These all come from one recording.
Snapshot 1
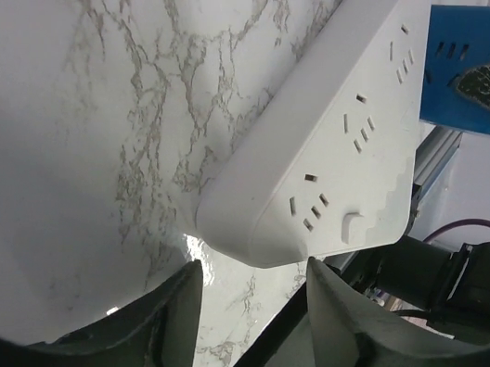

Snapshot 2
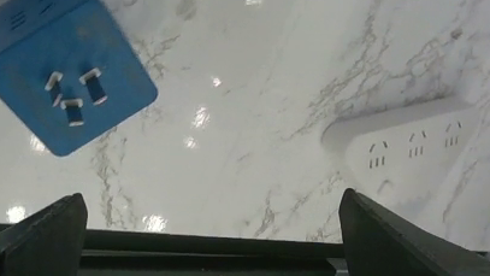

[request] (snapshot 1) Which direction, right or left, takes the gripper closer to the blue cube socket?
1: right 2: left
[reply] 1
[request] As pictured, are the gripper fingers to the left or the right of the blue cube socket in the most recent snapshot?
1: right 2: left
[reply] 1
